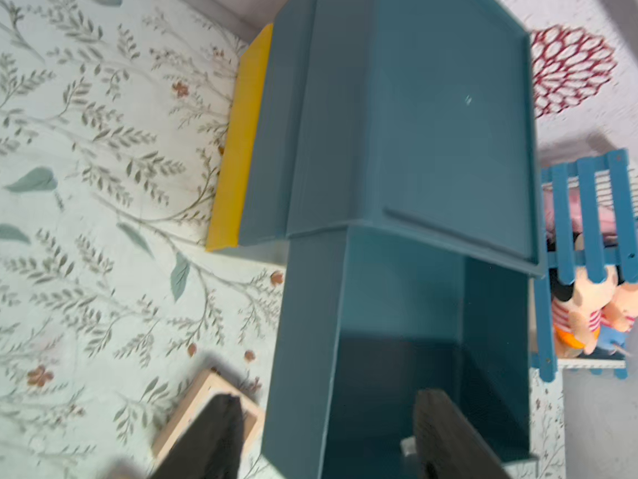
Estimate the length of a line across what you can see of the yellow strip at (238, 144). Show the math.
Real size ~ 19.4 cm
Edge pixels: (221, 248), (257, 36)
Apparent size = sqrt((257 - 221)**2 + (248 - 36)**2) = 215 px
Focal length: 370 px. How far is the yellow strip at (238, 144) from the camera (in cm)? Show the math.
Depth = focal length * real size / apparent size = 370 * 19.4 / 215 = 33.4 cm
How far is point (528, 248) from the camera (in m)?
0.274
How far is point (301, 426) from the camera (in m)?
0.183
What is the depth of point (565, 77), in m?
0.465
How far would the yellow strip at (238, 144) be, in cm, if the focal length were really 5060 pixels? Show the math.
Depth = focal length * real size / apparent size = 5060 * 19.4 / 215 = 456.6 cm
